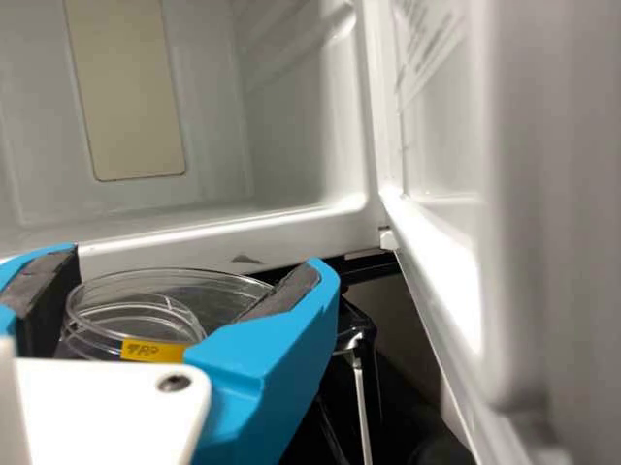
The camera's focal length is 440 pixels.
[INFO] the spot at (x=120, y=112) depth estimate (m): 0.50
[INFO] spatial distance the spot at (x=57, y=43) to the spot at (x=158, y=211) (m): 0.21
[INFO] distance from camera to the spot at (x=158, y=211) (m): 0.51
[INFO] true distance the spot at (x=226, y=143) to the spot at (x=264, y=58) (m): 0.12
[INFO] the spot at (x=114, y=159)–the spot at (x=120, y=112) distance (m): 0.05
